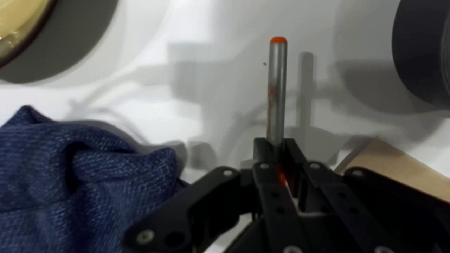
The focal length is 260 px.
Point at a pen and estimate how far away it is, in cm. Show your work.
Position in the image: (276, 91)
Edges: (274, 145), (278, 37)
Span in the image = sqrt((278 - 274)^2 + (145 - 37)^2) = 108 px
Real span ≈ 6.4 cm
Depth = focal length * real span / span in the image = 260 * 6.4 / 108 = 15.4 cm
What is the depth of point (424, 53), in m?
0.186
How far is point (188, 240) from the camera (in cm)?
8.5
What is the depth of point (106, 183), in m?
0.208
